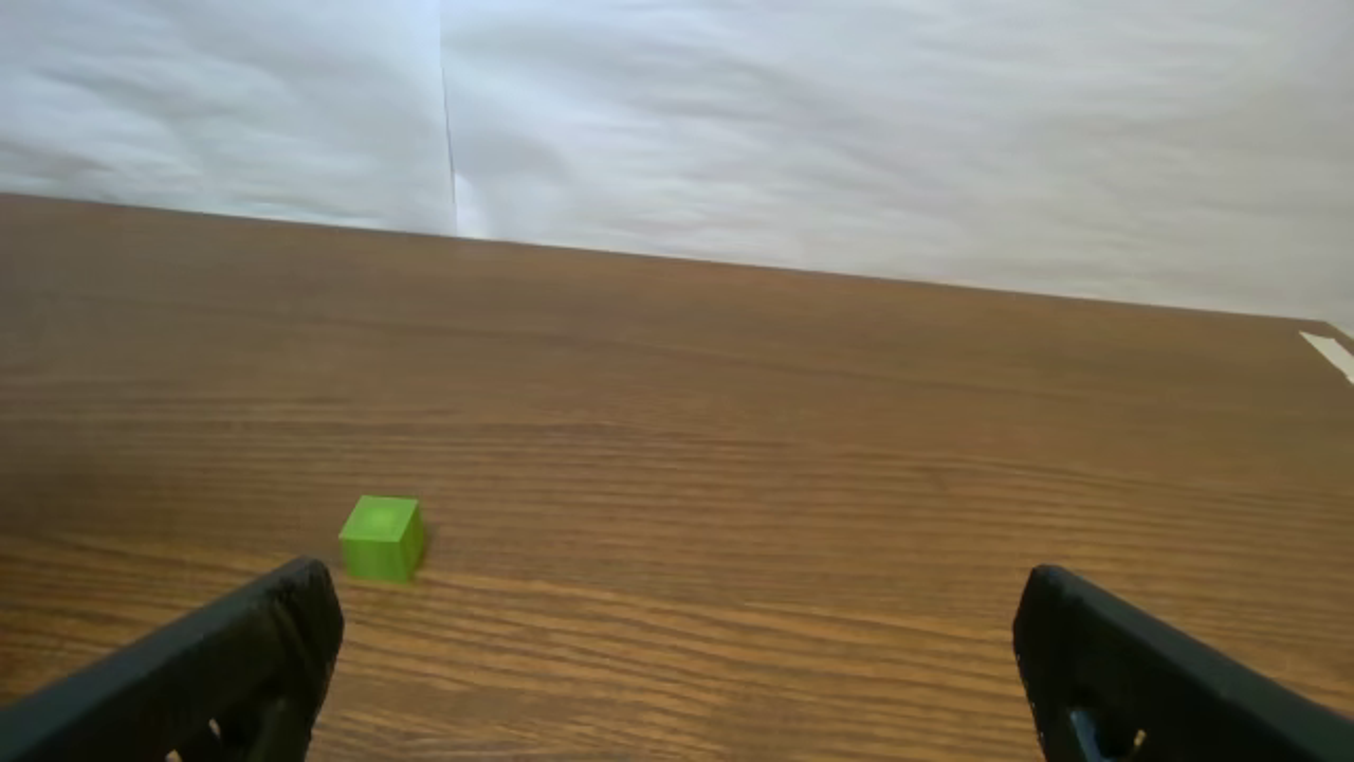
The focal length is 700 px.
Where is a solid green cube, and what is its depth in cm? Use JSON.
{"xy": [383, 530], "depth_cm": 29.9}
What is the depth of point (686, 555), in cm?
33.3
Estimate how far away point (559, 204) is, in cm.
62.1
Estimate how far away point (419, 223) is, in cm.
64.1
